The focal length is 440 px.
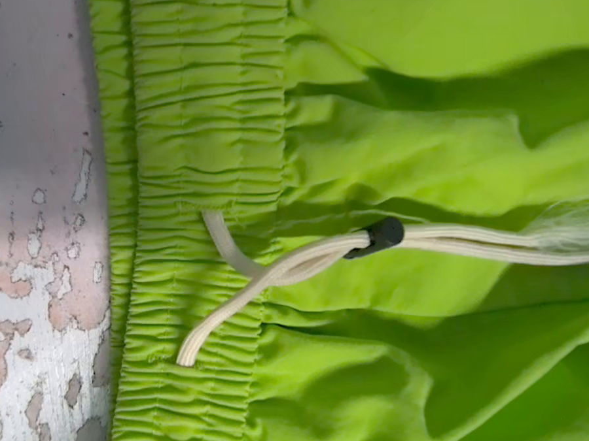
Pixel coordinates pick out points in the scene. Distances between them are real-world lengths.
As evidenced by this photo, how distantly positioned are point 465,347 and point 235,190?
0.105 m

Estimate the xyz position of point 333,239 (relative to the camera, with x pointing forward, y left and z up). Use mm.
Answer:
(152, -10, -7)

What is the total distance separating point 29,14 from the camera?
0.412 ft

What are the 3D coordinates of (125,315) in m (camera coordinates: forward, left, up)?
(0.146, 0.060, -0.032)

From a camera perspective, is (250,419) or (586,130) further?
(586,130)

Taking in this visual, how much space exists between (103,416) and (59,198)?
82 mm

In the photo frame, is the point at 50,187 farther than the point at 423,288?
No

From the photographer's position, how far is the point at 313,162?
0.152m

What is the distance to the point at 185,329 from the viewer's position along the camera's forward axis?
141mm

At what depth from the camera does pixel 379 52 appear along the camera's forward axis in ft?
0.530

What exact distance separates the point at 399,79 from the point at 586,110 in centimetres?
6.1

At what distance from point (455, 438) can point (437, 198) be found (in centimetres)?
7.8

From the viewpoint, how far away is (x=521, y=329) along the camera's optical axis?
0.636 ft

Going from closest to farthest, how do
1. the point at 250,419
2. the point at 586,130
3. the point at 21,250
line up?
1. the point at 21,250
2. the point at 250,419
3. the point at 586,130

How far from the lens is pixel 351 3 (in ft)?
0.505

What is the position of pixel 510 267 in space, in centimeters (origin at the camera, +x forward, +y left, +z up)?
(19.9, -7.6, -1.9)

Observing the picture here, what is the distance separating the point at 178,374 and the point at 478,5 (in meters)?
0.145

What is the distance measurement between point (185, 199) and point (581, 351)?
0.550 ft

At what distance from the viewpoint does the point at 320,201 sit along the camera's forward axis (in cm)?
15.9

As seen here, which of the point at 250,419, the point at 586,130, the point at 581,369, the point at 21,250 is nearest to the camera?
the point at 21,250

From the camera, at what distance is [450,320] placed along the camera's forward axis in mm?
193

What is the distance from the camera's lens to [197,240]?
0.466 ft

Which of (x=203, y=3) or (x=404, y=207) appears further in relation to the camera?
(x=404, y=207)
